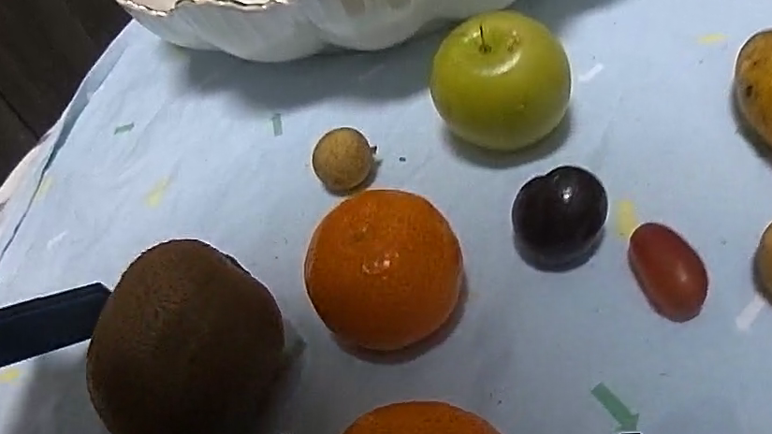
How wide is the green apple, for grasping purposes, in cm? 4.6 cm.
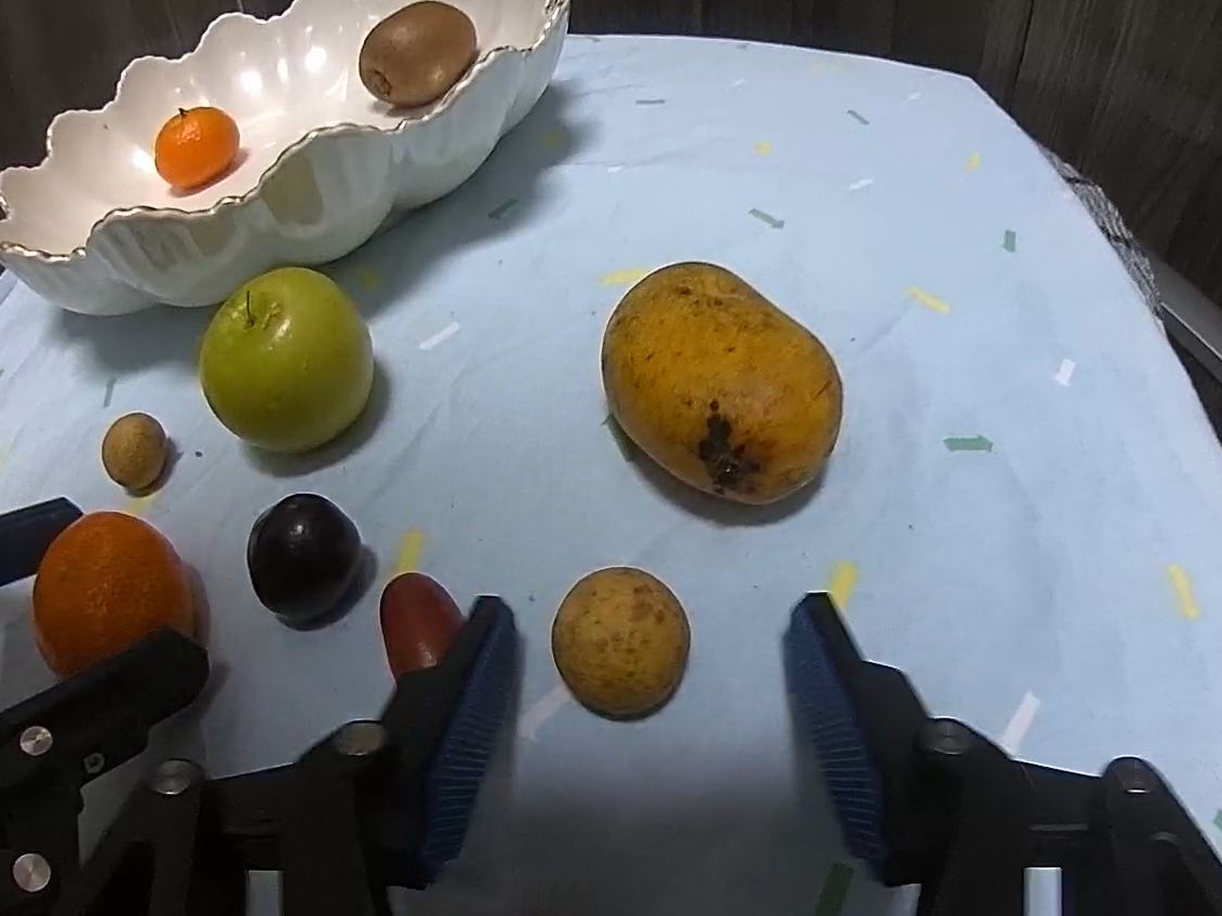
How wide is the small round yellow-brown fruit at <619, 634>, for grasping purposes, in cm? 2.4 cm.
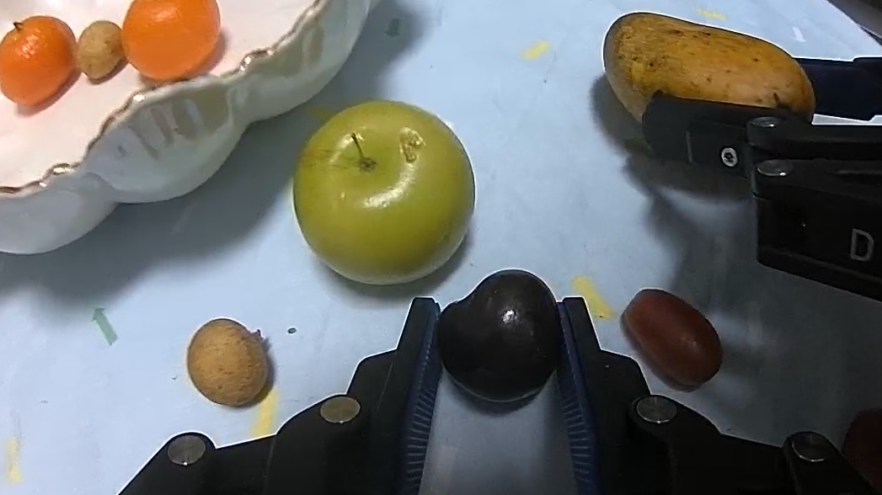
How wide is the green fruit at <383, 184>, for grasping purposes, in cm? 4.5 cm.
